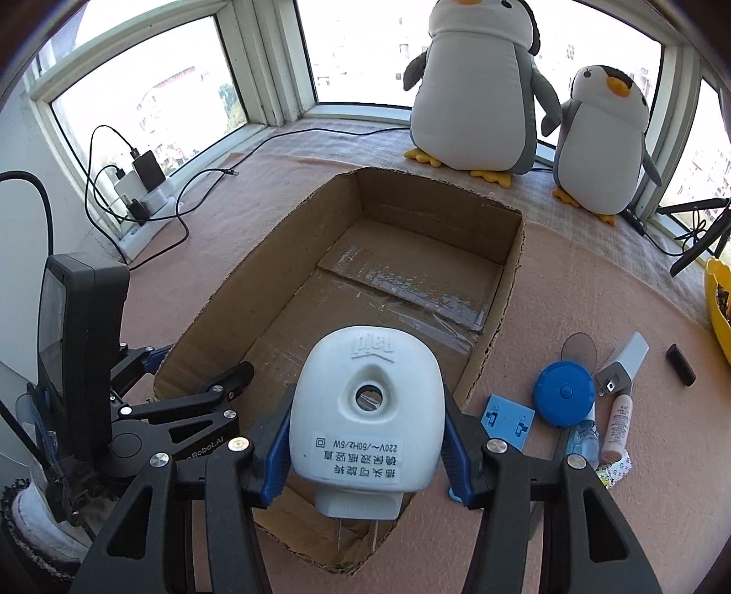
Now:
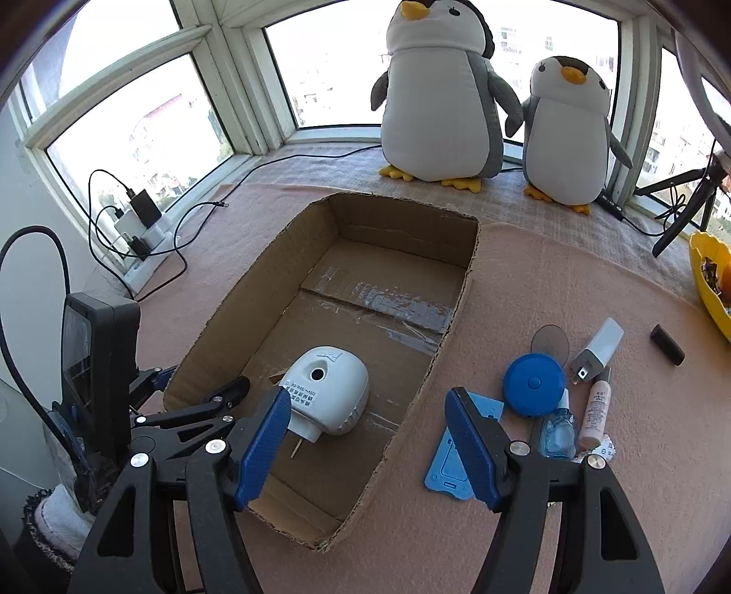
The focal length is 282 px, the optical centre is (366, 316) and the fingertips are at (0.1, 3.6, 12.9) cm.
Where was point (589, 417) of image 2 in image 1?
[613, 431]
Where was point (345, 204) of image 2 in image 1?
[374, 180]
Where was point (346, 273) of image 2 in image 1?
[369, 255]
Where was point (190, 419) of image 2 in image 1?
[185, 413]
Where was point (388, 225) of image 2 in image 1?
[420, 207]
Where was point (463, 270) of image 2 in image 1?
[497, 266]
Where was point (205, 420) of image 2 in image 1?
[202, 415]
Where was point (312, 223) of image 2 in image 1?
[337, 196]
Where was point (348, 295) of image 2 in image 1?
[372, 279]
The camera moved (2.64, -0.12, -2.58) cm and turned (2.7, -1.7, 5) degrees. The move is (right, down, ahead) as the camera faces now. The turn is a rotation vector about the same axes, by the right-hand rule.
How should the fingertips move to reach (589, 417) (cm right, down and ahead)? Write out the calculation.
Match in image 1: (613, 431)
Lens distortion: too large to triangulate
Estimated depth ≈ 15.0 cm
Right of the camera ≈ 16.6 cm
Down from the camera ≈ 7.5 cm
From the fingertips = (right, down, depth) − fingertips = (16.6, 7.5, 15.0) − (0.1, 3.6, 12.9) = (16.5, 3.9, 2.1) cm
Is that point where the fingertips would close? no
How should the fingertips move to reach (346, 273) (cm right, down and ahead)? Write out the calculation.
Match in image 1: (369, 255)
Lens distortion: small
Without the rotation = (369, 255) rotated by (-2.7, 1.7, -5) degrees = (373, 268)
Shift in x = 373 − 346 = 27 px
Pixels from centre = 373 − 366 = 7 px
Depth = (focal length × move right − pixels from centre × move ahead) ÷ shift = (282 × 2.64 − 7 × (-2.58)) ÷ 27 = (744.48 − (-18.06)) ÷ 27 = 762.54 ÷ 27 = 28.2 cm
Right of the camera = (x − centre x) × depth ÷ focal length = (346 − 366) × 28.2 ÷ 282 = -2.0 cm
Down from the camera = (y − centre y) × depth ÷ focal length = (273 − 316) × 28.2 ÷ 282 = -4.3 cm
From the fingertips = (right, down, depth) − fingertips = (-2.0, -4.3, 28.2) − (0.1, 3.6, 12.9) = (-2.1, -7.9, 15.3) cm
Is that point where the fingertips would close? no
